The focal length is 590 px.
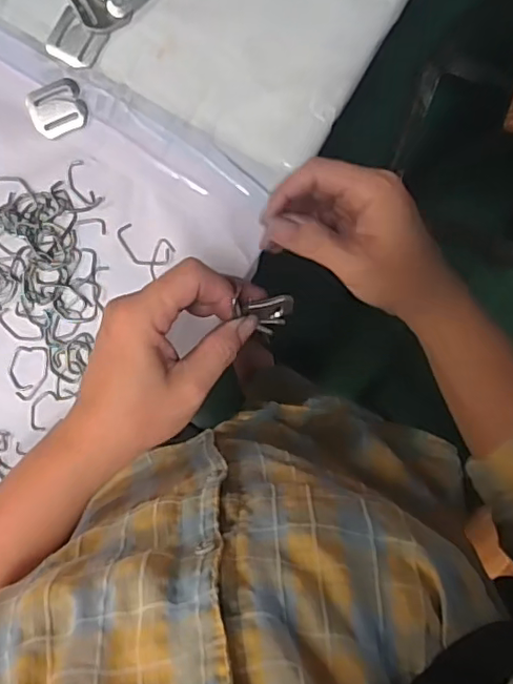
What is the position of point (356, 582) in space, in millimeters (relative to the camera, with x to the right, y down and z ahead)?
(40, 100, 243)

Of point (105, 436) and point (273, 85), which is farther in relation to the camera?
point (273, 85)

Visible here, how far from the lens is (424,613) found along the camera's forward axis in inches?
9.39

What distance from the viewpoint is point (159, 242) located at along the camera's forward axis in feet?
1.45

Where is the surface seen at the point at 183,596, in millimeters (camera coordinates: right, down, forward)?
(-30, 103, 234)

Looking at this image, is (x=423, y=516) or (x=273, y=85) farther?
(x=273, y=85)

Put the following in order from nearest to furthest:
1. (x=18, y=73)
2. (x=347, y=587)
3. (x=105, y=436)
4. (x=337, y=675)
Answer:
1. (x=337, y=675)
2. (x=347, y=587)
3. (x=105, y=436)
4. (x=18, y=73)

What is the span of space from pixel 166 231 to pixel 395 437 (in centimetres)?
24.1

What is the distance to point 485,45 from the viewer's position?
1047mm

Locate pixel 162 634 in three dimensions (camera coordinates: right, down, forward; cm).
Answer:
(-3.7, 11.3, 22.2)

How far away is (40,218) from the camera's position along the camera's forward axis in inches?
17.07

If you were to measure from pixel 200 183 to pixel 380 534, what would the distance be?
11.23 inches

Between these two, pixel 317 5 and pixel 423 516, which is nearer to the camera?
pixel 423 516

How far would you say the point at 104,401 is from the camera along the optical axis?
29.9 centimetres

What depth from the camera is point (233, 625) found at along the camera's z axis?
0.23 m

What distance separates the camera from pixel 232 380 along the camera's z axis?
1.17m

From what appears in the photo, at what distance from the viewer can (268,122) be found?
0.44m

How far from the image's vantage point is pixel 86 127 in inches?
17.09

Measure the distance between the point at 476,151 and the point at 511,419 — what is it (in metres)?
0.85

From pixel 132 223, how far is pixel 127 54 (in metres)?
0.12

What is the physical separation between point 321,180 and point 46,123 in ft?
0.73

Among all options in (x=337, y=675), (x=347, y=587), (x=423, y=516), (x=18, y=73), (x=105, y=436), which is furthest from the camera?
(x=18, y=73)

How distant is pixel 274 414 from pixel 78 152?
265 millimetres
